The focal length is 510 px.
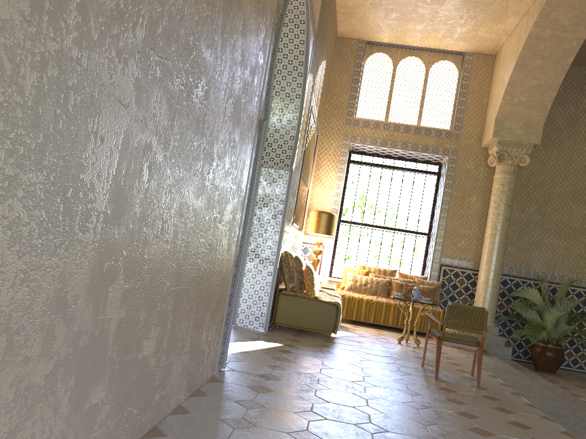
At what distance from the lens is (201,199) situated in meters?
4.35

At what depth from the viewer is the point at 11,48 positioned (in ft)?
6.08

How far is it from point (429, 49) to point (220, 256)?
1193 centimetres

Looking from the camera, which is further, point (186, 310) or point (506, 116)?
point (506, 116)

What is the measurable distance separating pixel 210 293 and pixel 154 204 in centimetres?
198

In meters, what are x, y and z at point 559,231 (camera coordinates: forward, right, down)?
(13.98, 7.32, 0.33)

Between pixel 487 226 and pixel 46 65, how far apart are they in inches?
512

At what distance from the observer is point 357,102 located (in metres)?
15.1

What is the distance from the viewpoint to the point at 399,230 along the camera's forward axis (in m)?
15.4

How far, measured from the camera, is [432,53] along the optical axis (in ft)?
49.3

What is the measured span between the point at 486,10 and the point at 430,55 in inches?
108

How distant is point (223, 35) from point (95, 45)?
2085mm

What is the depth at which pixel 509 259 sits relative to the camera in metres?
14.1

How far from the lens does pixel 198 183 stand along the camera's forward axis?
4195 mm

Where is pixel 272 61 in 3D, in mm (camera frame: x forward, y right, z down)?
(6440, -250, -1953)

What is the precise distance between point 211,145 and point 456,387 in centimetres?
526

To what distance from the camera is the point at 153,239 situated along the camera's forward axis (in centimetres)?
342

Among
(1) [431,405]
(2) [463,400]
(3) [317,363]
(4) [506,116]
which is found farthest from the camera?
(4) [506,116]

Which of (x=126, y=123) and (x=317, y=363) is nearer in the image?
(x=126, y=123)

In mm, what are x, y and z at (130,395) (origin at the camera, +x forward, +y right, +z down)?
(3402, -1104, 1195)

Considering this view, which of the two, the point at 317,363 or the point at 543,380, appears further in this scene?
the point at 543,380

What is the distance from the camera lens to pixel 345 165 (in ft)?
48.4

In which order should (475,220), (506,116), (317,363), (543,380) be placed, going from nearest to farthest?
(317,363), (543,380), (506,116), (475,220)
